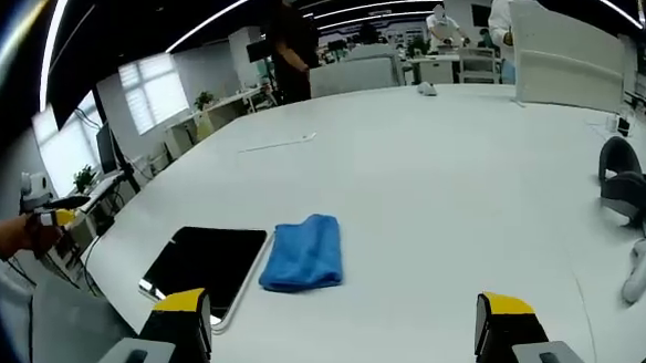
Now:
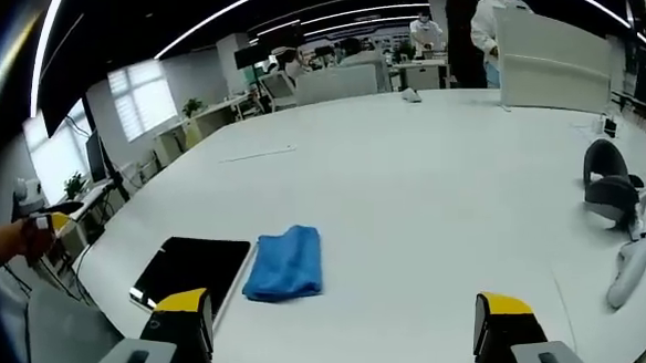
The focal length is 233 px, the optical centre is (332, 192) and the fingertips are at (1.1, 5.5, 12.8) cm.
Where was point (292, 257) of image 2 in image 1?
[312, 246]
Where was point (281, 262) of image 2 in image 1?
[300, 252]
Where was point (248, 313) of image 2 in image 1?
[264, 304]
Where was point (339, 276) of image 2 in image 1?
[357, 267]
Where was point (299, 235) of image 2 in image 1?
[318, 224]
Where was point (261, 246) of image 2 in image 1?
[278, 235]
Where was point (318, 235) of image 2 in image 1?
[337, 224]
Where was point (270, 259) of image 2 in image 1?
[288, 248]
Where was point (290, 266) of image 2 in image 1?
[309, 255]
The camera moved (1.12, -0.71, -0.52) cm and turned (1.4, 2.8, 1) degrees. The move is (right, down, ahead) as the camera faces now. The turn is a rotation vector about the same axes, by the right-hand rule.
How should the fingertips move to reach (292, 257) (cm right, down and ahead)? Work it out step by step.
Same point in image 1: (312, 246)
Lens distortion: small
Without the rotation = (312, 246) rotated by (-1.4, -2.8, -1) degrees = (301, 253)
Parallax in x = 301 - 292 = 9 px, too small to triangulate
Depth by eye ≈ 27.4 cm
Right of the camera ≈ -4.8 cm
Down from the camera ≈ 8.0 cm
Offset = (right, down, depth) - fingertips = (-4.8, 8.0, 27.4) - (1.1, 5.5, 12.8) = (-5.9, 2.5, 14.6) cm
Between the fingers? no
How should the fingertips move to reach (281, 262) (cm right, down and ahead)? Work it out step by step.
Same point in image 1: (300, 252)
Lens distortion: small
Without the rotation = (300, 252) rotated by (-1.4, -2.8, -1) degrees = (289, 259)
Parallax in x = 289 - 281 = 8 px, too small to triangulate
Depth by eye ≈ 27.0 cm
Right of the camera ≈ -6.2 cm
Down from the camera ≈ 8.6 cm
Offset = (right, down, depth) - fingertips = (-6.2, 8.6, 27.0) - (1.1, 5.5, 12.8) = (-7.3, 3.1, 14.2) cm
Between the fingers? no
